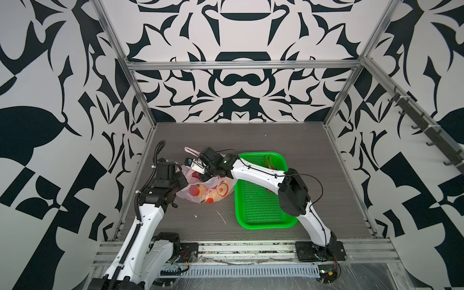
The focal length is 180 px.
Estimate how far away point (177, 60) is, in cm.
95.9
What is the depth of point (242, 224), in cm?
74.7
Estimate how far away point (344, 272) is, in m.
0.711
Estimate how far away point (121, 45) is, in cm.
89.9
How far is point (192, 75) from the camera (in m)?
1.025
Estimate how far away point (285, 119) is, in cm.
127.5
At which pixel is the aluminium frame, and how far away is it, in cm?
(372, 249), 77.9 cm
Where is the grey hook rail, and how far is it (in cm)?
(438, 139), 56.0 cm
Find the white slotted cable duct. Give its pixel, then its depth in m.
(191, 270), 0.717 m
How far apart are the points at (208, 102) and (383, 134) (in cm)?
91.8
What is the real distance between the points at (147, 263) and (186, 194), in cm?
35.1
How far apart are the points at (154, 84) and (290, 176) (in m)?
0.916
